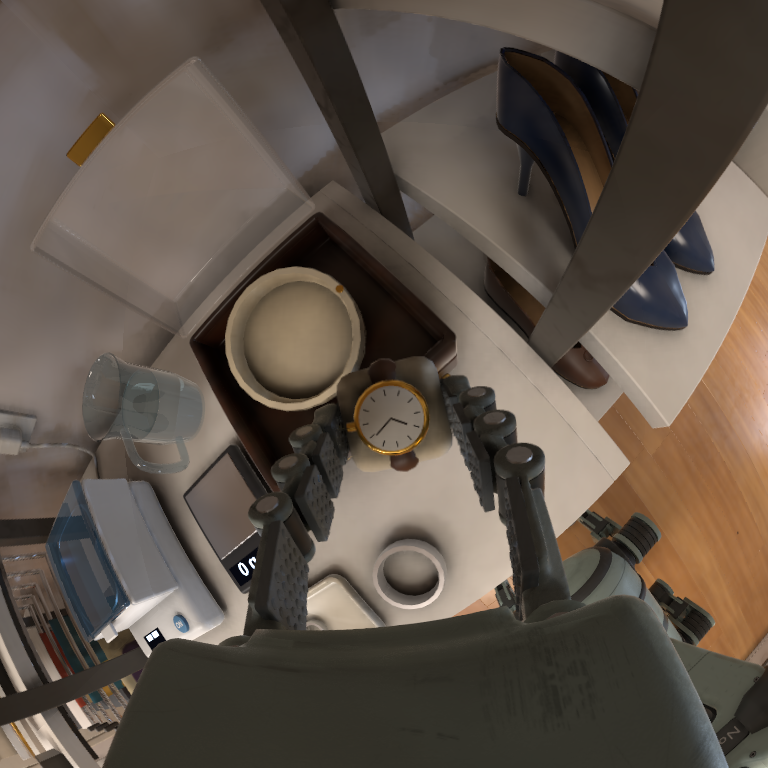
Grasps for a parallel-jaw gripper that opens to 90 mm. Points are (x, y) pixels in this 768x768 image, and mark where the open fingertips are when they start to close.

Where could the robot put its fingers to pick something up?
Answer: [[368, 552], [455, 587]]

